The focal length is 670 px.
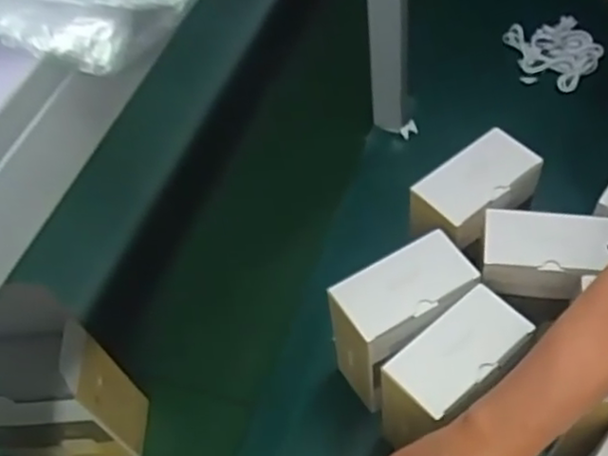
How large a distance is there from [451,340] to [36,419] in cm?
35.6

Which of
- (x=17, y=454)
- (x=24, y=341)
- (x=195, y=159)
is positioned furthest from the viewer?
(x=195, y=159)

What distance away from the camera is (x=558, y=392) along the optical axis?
418mm

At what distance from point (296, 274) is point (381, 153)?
0.654 feet

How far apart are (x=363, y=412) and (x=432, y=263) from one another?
7.41 inches

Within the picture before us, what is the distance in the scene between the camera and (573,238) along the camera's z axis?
0.601 metres

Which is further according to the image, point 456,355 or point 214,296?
point 214,296

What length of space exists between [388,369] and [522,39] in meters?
0.629

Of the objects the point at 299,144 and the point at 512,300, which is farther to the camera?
the point at 299,144

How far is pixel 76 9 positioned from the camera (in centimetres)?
33.7

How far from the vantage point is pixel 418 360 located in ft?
1.732

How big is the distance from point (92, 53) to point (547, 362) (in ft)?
1.061

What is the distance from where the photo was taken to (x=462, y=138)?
35.63 inches

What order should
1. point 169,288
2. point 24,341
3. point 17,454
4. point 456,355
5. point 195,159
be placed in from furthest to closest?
point 195,159
point 169,288
point 17,454
point 24,341
point 456,355

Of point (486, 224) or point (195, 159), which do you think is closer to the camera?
point (486, 224)

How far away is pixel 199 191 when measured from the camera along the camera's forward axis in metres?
0.859

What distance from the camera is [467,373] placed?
0.519m

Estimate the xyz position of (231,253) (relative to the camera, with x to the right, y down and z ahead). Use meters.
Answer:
(-0.084, 0.034, 0.840)

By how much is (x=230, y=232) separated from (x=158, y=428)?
25.4 cm

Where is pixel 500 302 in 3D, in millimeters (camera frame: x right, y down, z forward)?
(169, 64, 556)

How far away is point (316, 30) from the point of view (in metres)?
1.020

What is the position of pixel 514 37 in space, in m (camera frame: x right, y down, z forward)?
(0.302, -0.269, 0.962)

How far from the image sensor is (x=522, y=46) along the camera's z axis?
961 millimetres
